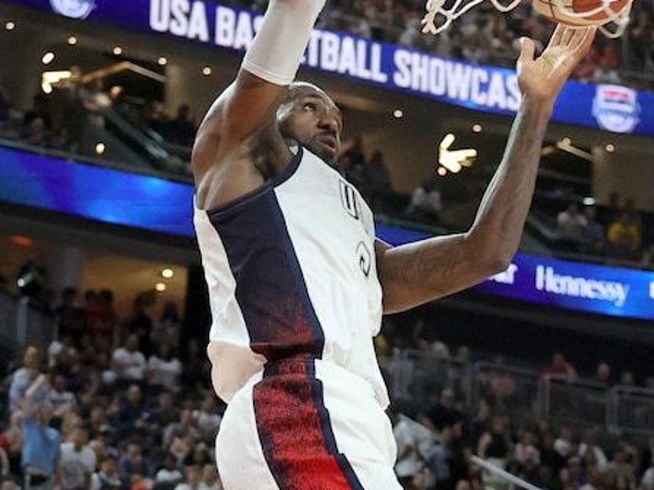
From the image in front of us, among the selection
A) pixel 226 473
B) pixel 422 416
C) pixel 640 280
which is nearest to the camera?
pixel 226 473

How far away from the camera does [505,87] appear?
3007cm

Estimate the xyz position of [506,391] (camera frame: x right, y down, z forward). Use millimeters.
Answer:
(2382, 1937, 27909)

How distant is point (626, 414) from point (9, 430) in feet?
38.0

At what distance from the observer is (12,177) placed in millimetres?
27344

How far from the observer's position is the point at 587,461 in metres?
25.8

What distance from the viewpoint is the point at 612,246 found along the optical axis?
102 ft

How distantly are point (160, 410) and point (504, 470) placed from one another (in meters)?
4.39

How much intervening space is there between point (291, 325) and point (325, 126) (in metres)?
0.71

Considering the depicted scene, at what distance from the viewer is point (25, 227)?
30313 millimetres

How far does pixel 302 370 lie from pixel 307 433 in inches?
7.2

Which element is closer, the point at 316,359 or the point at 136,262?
the point at 316,359

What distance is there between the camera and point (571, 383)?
1132 inches

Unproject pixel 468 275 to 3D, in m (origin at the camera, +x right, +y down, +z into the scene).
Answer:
(0.42, 0.09, 6.25)

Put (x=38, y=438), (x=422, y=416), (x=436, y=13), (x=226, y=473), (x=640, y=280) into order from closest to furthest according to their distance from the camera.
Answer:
(x=226, y=473) → (x=436, y=13) → (x=38, y=438) → (x=422, y=416) → (x=640, y=280)

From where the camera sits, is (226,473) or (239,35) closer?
(226,473)

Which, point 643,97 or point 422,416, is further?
point 643,97

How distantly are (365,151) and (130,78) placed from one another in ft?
12.5

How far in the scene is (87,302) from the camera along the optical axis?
90.7 ft

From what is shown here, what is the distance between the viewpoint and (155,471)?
69.7ft

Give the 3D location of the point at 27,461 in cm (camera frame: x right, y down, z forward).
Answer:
(-281, 203, 1975)

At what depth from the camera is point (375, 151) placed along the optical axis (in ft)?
108

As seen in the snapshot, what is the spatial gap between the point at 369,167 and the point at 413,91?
1288 millimetres
